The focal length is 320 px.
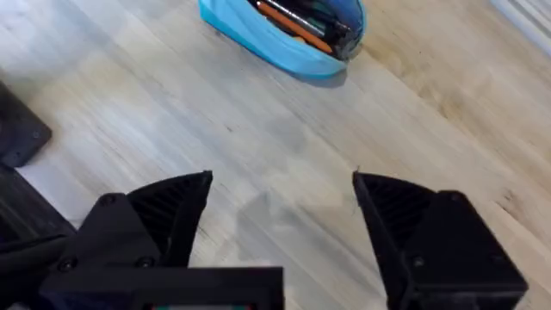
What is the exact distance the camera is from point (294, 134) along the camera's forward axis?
0.436 m

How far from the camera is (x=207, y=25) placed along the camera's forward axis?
0.456 meters

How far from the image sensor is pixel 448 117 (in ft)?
1.430

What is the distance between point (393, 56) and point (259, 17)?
198 mm

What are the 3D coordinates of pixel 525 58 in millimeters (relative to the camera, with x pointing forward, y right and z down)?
(444, 347, -130)

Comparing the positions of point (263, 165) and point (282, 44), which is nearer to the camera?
point (282, 44)

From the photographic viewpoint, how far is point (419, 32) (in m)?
0.450

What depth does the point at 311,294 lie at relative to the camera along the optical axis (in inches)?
16.22

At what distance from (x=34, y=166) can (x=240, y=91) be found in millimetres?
305

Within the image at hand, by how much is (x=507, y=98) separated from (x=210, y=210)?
17.26 inches

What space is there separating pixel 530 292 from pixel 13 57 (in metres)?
0.780

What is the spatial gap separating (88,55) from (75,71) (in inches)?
1.13

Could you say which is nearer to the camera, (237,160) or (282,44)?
(282,44)

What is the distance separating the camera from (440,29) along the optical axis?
0.450 meters

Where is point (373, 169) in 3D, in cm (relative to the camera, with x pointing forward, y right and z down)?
(42.9, 12.7, 2.6)

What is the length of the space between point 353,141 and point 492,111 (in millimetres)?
197

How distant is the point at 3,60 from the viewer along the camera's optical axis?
1.490 ft

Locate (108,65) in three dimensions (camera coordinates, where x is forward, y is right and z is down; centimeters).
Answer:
(45.1, -24.4, -12.1)

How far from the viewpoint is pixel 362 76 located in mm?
444

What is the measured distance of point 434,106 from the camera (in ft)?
1.436

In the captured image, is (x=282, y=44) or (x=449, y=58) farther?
(x=449, y=58)
